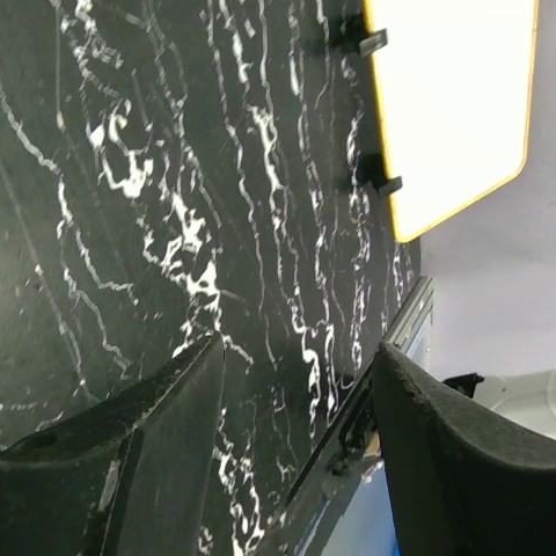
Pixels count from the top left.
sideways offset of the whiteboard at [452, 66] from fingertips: right: 15 centimeters
